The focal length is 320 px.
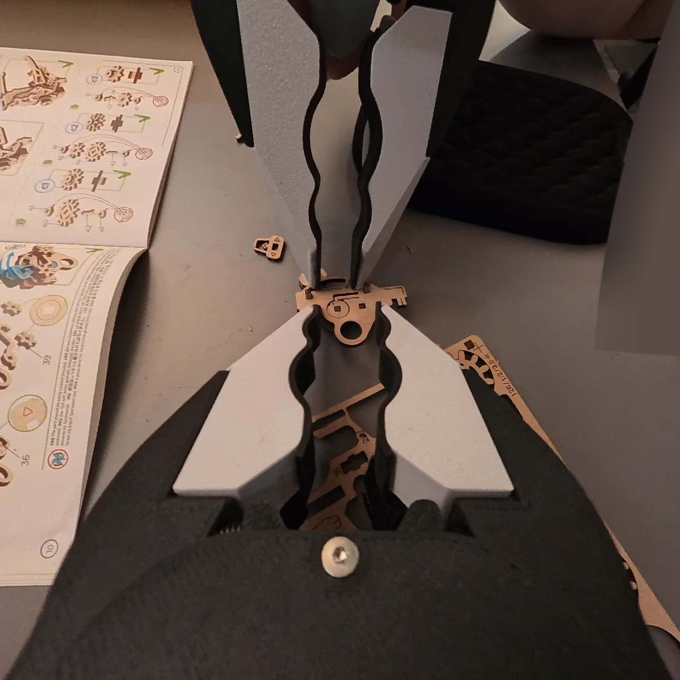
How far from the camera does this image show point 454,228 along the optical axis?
190 mm

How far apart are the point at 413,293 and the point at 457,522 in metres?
0.130

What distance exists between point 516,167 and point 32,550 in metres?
0.295

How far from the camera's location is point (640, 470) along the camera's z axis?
0.486ft

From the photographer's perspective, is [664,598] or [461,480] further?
[664,598]

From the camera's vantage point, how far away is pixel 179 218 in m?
0.184

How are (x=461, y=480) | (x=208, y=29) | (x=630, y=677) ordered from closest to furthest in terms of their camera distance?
(x=630, y=677) → (x=461, y=480) → (x=208, y=29)

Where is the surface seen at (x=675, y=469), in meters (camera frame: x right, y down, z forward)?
(0.163, 0.063, 0.149)

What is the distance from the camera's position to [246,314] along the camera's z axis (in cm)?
16.6

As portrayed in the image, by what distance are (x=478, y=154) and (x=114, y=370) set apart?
0.751 feet

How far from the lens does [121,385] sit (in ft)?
0.500

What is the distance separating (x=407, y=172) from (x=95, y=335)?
0.151 m

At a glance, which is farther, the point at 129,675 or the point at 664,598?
the point at 664,598

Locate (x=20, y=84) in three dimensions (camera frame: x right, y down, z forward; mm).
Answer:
(-206, -165, 210)

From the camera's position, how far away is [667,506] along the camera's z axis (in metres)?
0.143

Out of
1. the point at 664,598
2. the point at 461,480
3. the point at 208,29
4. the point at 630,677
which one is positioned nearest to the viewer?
the point at 630,677

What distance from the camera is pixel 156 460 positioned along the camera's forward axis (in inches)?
2.80

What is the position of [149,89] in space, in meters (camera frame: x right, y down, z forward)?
(-0.127, -0.167, 0.214)

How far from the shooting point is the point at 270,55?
0.337ft

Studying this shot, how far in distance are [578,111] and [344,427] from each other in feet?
0.824

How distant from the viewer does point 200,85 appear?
21.9 centimetres

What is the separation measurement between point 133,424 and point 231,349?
0.174 feet

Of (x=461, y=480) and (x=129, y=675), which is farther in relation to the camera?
(x=461, y=480)
